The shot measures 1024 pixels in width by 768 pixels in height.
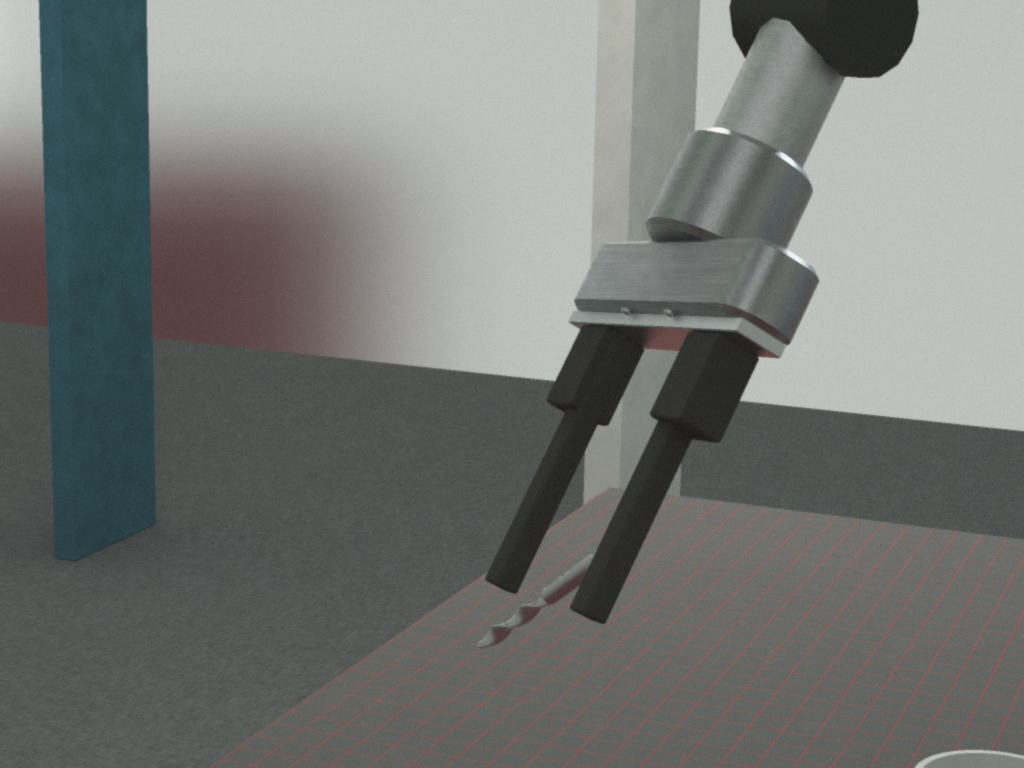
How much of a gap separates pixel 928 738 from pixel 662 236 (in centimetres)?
39.1

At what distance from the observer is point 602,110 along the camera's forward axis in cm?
242.3

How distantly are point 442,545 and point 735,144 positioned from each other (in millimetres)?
3469

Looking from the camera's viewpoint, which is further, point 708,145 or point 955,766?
point 955,766

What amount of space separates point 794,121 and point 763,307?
3.87 inches

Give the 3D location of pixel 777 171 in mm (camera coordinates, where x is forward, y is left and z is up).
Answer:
(767, -104, 83)

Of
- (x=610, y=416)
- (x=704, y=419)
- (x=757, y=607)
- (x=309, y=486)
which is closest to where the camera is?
(x=704, y=419)

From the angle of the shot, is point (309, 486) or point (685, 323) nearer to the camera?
point (685, 323)

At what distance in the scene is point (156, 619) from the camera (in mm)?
3696

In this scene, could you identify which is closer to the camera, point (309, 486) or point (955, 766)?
point (955, 766)

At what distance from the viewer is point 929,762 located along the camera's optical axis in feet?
2.663

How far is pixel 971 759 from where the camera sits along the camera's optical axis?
2.700 ft

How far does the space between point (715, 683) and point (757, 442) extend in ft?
13.406

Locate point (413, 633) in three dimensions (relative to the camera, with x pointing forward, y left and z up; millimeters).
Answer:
(1187, 60, -151)

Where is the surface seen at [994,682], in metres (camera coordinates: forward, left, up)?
(1.127, -0.277, -0.171)

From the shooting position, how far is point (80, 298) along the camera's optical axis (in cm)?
395.2

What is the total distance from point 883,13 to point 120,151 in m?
3.398

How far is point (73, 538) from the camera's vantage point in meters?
4.019

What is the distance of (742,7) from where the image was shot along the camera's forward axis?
0.806 metres

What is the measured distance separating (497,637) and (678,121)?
6.153 ft

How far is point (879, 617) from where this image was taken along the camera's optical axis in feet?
4.052

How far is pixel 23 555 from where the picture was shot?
4.067 meters

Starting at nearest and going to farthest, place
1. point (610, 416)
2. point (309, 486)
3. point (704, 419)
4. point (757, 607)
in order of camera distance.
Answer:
point (704, 419) → point (610, 416) → point (757, 607) → point (309, 486)
